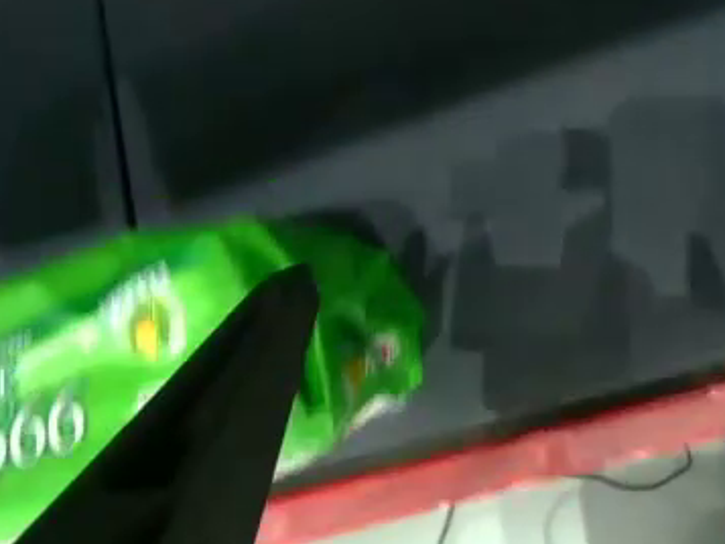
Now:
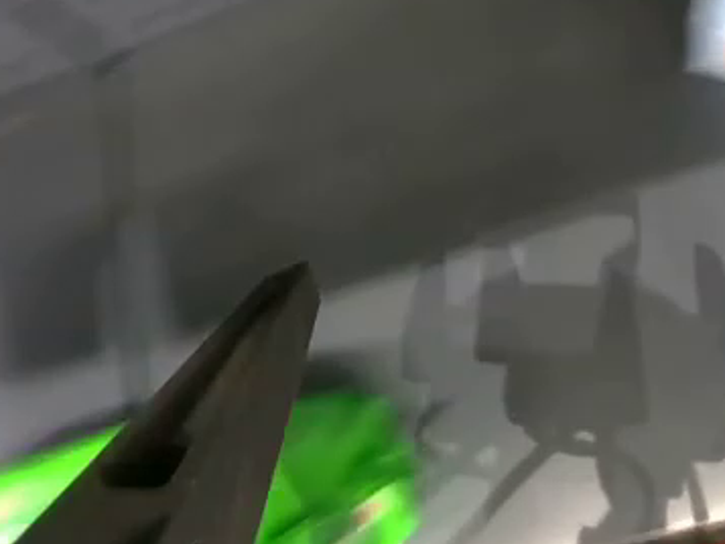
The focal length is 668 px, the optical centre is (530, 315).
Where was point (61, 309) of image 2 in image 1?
[52, 179]
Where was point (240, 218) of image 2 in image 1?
[239, 79]
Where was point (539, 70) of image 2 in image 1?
out of view
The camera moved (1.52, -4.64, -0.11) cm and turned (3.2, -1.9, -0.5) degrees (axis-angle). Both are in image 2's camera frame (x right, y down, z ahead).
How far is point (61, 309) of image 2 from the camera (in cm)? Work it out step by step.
Match in image 1: (52, 179)
Lens distortion: small
Corrected for the turn = (52, 179) rotated by (-3.2, 1.9, 0.5) degrees = (90, 216)
Disparity in y = 216 - 309 = -93 px
Pixels from centre = 216 - 315 = -99 px
Depth = (focal length × move down - pixels from centre × move ahead) / disparity = (668 × (-4.64) - (-99) × (-0.11)) / (-93) = (-3099.52 - 10.89) / (-93) = -3110.41 / (-93) = 33.4 cm
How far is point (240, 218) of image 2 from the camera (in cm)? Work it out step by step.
Match in image 1: (239, 79)
Lens distortion: small
Corrected for the turn = (239, 79) rotated by (-3.2, 1.9, 0.5) degrees = (272, 121)
Disparity in y = 121 - 218 = -97 px
Pixels from centre = 121 - 315 = -194 px
Depth = (focal length × move down - pixels from centre × move ahead) / disparity = (668 × (-4.64) - (-194) × (-0.11)) / (-97) = (-3099.52 - 21.34) / (-97) = -3120.86 / (-97) = 32.2 cm
